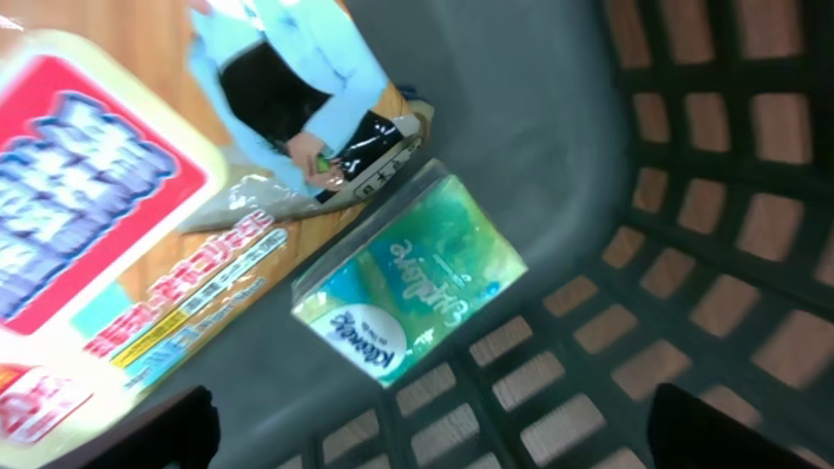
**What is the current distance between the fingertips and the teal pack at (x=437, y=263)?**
2.7 in.

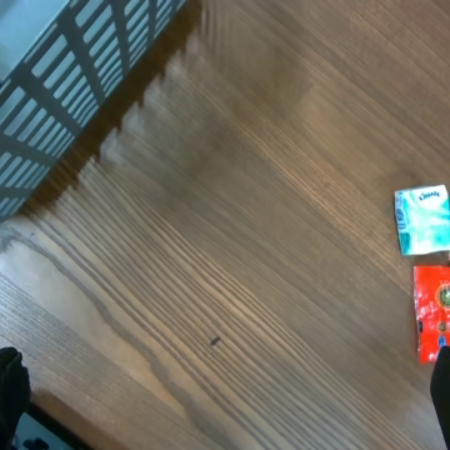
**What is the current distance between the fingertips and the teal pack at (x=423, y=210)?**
15.9 in.

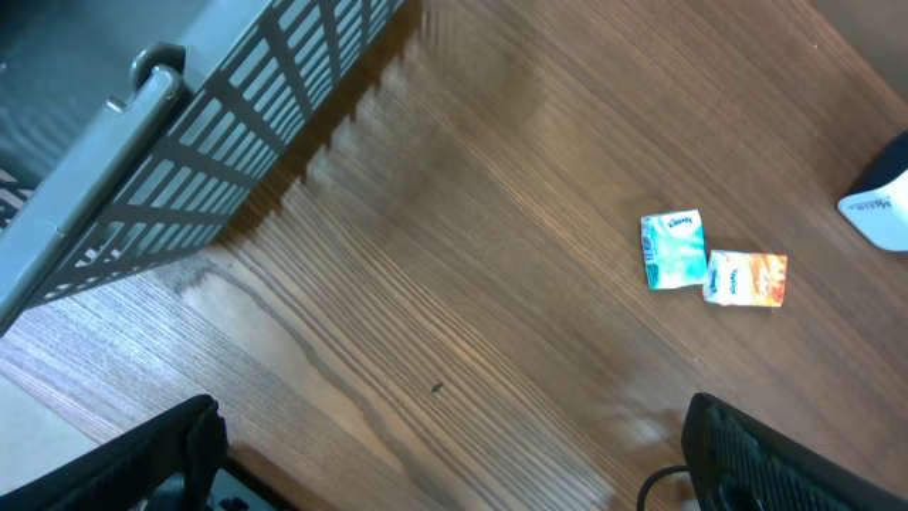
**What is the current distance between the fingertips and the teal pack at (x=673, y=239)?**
15.9 in.

